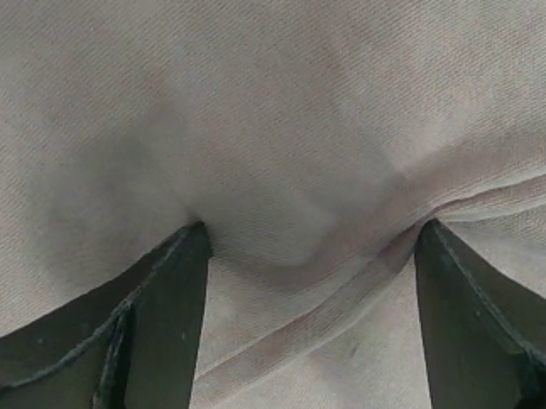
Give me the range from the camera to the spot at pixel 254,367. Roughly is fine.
approx. 17 cm
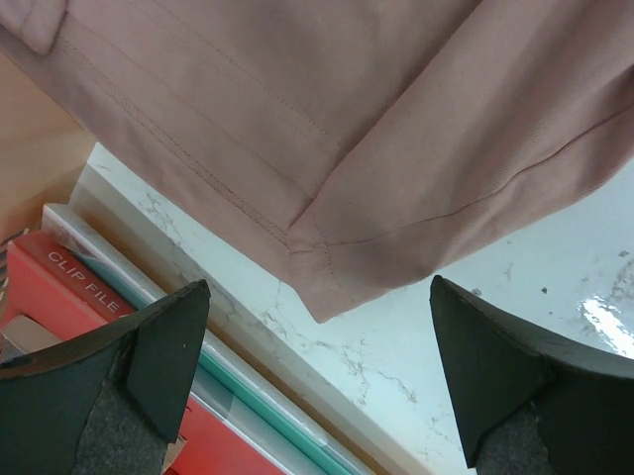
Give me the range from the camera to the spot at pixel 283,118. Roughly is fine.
approx. 15 cm
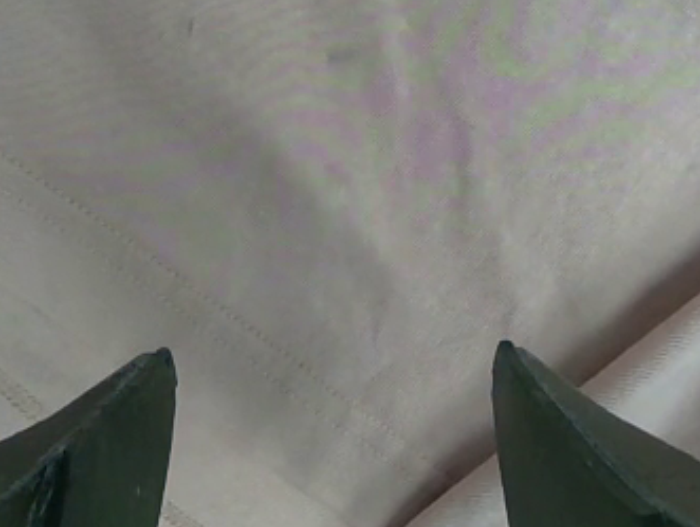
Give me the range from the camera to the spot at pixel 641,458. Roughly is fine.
approx. 9 cm
